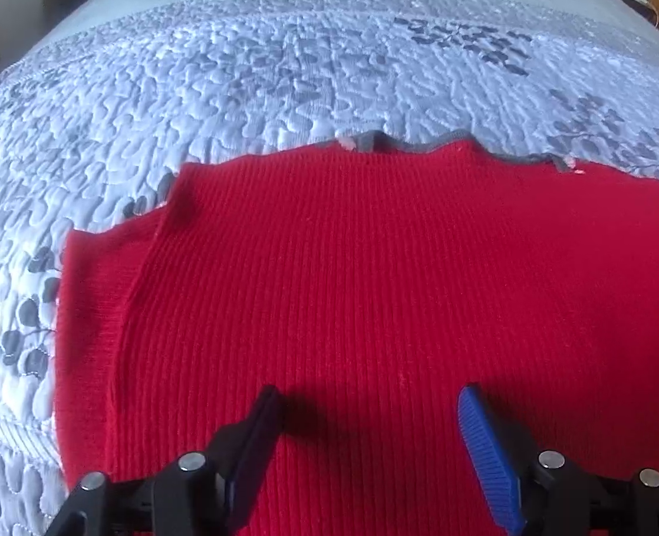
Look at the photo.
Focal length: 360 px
The distance between the lens and the surface at (551, 391) is 11.8 centimetres.
Relative to the camera, the surface at (531, 229) sits at a depth of 17.4 centimetres.
The surface at (125, 165) and the surface at (150, 272) are 13.5 centimetres apart.
In terms of distance to the camera, between the surface at (150, 272) and the surface at (125, 165) the larger belongs to the surface at (125, 165).
The range from the camera to the surface at (140, 487) is 6.8 centimetres.
